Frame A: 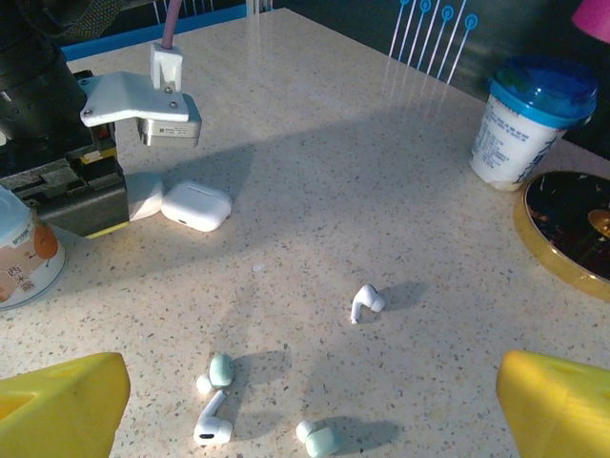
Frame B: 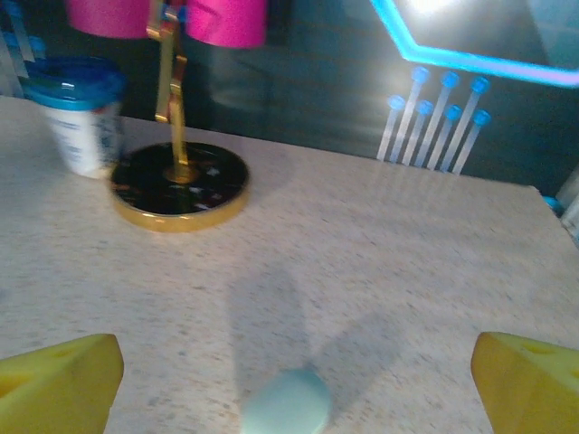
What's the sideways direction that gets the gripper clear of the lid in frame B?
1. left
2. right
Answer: 2.
